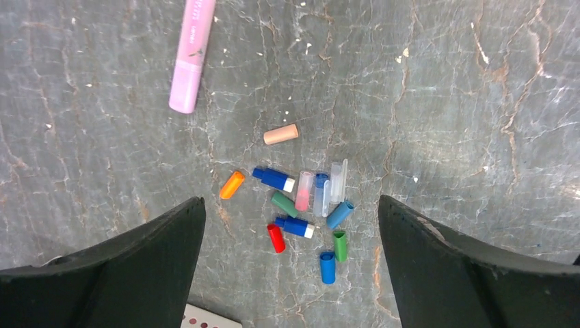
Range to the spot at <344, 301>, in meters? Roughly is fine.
0.33
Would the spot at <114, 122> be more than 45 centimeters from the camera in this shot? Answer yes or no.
No.
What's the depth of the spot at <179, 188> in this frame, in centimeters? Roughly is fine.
32
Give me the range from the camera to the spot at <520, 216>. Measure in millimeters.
263
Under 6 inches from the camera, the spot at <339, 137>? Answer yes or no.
No.
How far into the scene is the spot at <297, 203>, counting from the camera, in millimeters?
288
